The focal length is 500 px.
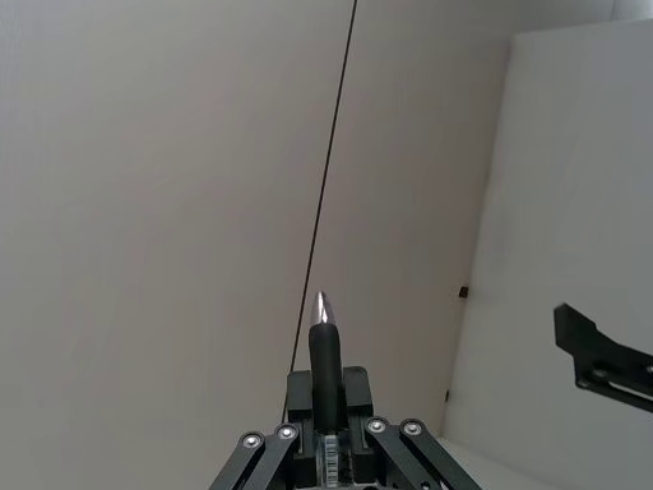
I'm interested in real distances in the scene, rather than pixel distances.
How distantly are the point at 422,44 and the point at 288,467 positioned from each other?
2.040ft

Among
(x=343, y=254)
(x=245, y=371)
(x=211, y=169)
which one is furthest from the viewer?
(x=343, y=254)

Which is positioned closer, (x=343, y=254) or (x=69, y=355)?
(x=69, y=355)

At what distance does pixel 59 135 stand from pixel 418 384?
0.640 meters

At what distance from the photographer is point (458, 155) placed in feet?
2.525

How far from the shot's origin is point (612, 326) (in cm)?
72.3

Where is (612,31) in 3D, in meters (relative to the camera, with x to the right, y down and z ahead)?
(0.412, -0.308, 0.716)

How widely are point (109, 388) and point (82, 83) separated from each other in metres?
0.236

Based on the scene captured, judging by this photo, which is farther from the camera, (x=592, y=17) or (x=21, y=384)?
(x=592, y=17)

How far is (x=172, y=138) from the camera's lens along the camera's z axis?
16.07 inches

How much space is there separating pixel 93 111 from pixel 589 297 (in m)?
0.695

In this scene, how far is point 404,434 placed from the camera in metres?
0.142

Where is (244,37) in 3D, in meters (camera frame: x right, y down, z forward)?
(-0.076, -0.191, 0.450)

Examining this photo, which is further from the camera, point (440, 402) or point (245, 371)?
point (440, 402)

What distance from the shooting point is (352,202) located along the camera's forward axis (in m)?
0.601

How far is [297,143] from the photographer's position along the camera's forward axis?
52.3 centimetres

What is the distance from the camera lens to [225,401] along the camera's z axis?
0.499 m

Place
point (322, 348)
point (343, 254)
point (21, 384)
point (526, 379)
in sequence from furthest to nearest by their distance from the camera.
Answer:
point (526, 379) → point (343, 254) → point (21, 384) → point (322, 348)

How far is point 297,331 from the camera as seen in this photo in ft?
1.855

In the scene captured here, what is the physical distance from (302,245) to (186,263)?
14.9 centimetres

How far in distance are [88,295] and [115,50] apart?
185 millimetres

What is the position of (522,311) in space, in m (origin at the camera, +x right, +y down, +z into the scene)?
(0.306, 0.104, 0.803)

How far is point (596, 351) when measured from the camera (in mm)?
227
